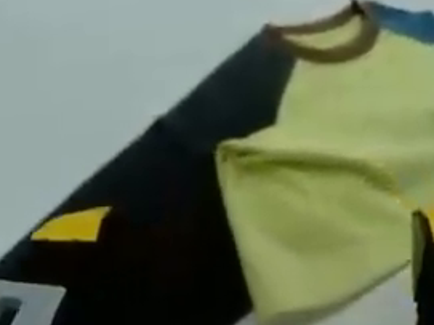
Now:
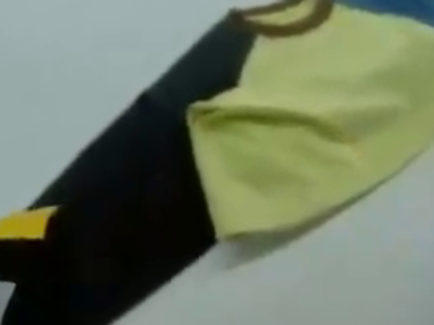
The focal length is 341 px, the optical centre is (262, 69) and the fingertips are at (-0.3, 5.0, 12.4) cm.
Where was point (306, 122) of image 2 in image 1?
[355, 170]
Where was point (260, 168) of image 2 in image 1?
[302, 227]
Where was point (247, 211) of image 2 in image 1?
[288, 283]
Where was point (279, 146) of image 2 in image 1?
[324, 199]
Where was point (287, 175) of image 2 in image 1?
[333, 235]
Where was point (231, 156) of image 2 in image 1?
[269, 210]
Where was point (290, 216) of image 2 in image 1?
[336, 289]
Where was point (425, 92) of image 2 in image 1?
out of view
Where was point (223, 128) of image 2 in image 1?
[259, 175]
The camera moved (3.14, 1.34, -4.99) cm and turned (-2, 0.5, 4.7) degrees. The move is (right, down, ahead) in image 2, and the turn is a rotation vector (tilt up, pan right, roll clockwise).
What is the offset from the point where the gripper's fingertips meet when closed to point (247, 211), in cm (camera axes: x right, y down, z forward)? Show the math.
Match in image 1: (288, 283)
Lens distortion: too large to triangulate
Depth ≈ 20.5 cm
Right of the camera ≈ -1.0 cm
Down from the camera ≈ 9.2 cm
From the fingertips = (right, down, depth) - fingertips = (-1.0, 9.2, 20.5) - (-0.3, 5.0, 12.4) = (-0.7, 4.2, 8.1) cm
If I closed now, would that point be between the fingertips? no
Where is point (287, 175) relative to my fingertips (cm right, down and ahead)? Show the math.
Match in image 1: (333, 235)
Lens distortion: too large to triangulate
Depth ≈ 24.0 cm
Right of the camera ≈ 1.8 cm
Down from the camera ≈ 7.7 cm
From the fingertips = (right, down, depth) - fingertips = (1.8, 7.7, 24.0) - (-0.3, 5.0, 12.4) = (2.1, 2.7, 11.6) cm
If I closed now, would that point be between the fingertips? no
